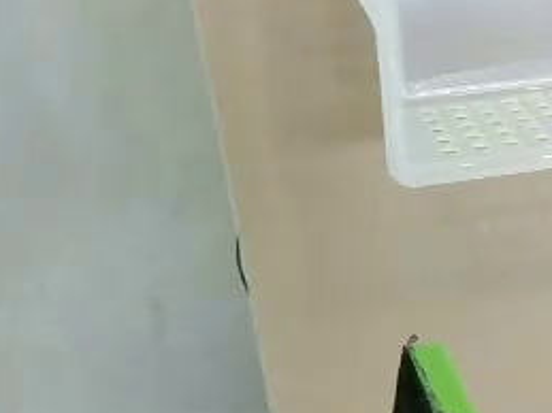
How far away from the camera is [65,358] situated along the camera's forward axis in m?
1.360

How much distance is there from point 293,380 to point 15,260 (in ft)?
3.360

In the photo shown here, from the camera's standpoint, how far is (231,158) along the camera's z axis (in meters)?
0.340

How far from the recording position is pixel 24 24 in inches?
45.76

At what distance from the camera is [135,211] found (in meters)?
1.278

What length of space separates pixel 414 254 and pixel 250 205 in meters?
0.080

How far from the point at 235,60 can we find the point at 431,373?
0.723 feet

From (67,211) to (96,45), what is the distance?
11.34 inches

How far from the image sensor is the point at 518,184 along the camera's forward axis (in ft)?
1.152

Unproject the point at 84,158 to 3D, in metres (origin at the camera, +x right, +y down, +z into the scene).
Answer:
(-0.314, -0.078, 1.241)

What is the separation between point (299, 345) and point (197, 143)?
0.886 meters

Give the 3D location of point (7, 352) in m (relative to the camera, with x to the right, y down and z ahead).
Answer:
(-0.486, 0.276, 1.348)

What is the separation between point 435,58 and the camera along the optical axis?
328 millimetres

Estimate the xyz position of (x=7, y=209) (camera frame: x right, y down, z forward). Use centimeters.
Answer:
(-45.4, 0.9, 126.0)

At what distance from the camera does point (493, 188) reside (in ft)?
1.149

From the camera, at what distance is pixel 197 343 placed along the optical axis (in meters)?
1.369

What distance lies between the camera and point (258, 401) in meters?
1.415

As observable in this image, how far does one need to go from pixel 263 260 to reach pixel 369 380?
8.4 centimetres
